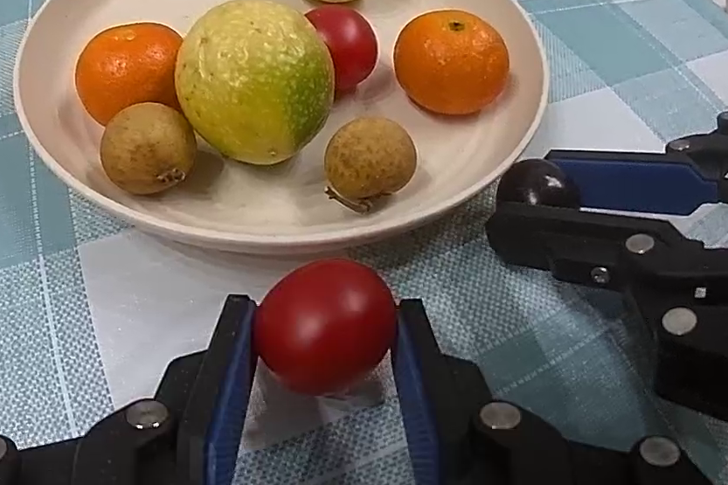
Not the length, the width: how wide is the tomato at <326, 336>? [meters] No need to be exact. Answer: 0.03 m
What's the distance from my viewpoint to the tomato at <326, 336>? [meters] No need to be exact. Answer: 0.11 m
